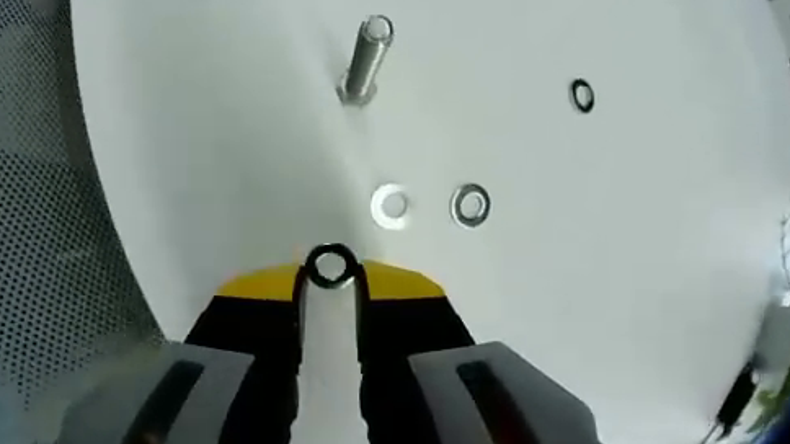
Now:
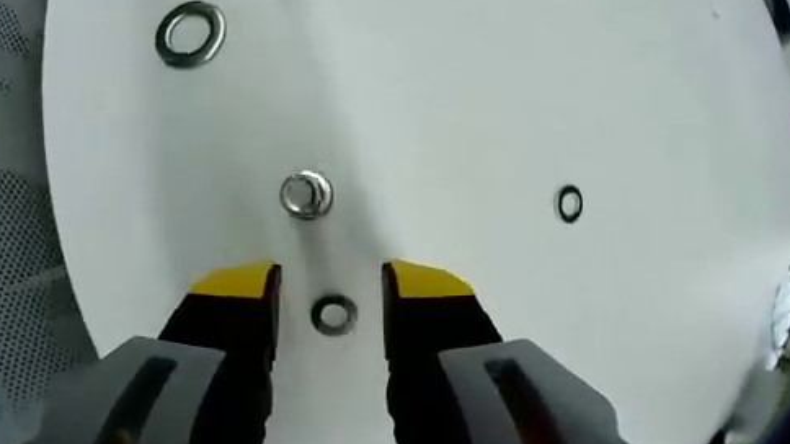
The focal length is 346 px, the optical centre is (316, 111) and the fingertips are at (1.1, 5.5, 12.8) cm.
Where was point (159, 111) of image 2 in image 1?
[201, 29]
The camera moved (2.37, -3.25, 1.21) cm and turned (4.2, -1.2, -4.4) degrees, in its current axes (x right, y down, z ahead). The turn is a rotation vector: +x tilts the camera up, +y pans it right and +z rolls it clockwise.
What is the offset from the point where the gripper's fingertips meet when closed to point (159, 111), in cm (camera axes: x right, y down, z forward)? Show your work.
Match in image 1: (201, 29)
Lens distortion: too large to triangulate
Depth by eye ≈ 15.0 cm
Right of the camera ≈ -7.4 cm
Down from the camera ≈ 0.0 cm
From the fingertips = (right, down, depth) − fingertips = (-7.4, 0.0, 15.0) − (1.1, 5.5, 12.8) = (-8.5, -5.5, 2.2) cm
Would closing now pinch that exact spot? no
